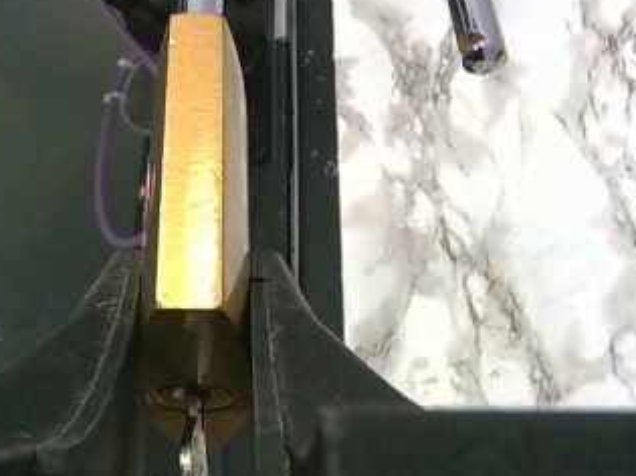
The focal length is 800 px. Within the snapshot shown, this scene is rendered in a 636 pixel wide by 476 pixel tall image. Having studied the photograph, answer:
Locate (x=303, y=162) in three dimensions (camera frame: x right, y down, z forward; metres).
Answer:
(-0.011, -0.054, 0.560)

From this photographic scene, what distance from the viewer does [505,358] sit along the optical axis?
0.451m

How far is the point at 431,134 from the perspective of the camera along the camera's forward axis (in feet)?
1.721

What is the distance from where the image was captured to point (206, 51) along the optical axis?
11.5 centimetres

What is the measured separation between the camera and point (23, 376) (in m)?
0.089

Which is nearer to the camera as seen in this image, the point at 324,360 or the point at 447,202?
the point at 324,360

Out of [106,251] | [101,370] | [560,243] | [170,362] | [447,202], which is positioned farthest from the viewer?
[106,251]

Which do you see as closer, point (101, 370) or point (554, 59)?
point (101, 370)

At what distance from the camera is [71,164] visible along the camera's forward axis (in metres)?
0.649

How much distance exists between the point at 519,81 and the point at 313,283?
0.184m

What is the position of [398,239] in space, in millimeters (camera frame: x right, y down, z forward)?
(49, 0, 504)

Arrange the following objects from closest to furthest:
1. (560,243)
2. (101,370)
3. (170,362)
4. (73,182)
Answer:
(101,370) → (170,362) → (560,243) → (73,182)

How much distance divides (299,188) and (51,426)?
481 millimetres

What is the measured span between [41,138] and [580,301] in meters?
0.465

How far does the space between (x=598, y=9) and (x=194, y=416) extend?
0.469 m

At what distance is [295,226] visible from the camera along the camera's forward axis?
540 millimetres

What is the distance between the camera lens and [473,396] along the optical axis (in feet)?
1.477

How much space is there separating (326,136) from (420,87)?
0.240 feet

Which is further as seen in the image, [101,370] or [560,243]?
[560,243]

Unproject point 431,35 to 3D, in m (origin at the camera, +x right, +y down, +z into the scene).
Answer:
(0.078, -0.142, 0.554)

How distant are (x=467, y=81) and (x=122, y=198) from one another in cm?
27.3

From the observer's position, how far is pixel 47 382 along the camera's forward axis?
0.285 feet

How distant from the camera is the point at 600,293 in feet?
1.460
